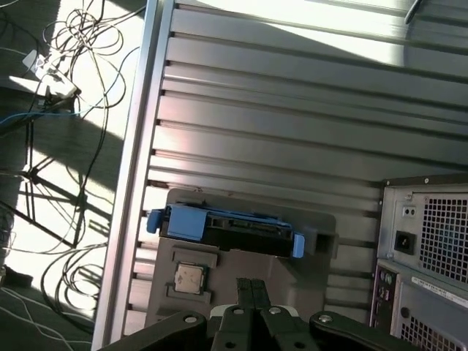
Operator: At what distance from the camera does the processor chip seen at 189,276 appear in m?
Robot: Depth: 0.348 m.
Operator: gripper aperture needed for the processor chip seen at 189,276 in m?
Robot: Somewhere near 0.034 m.
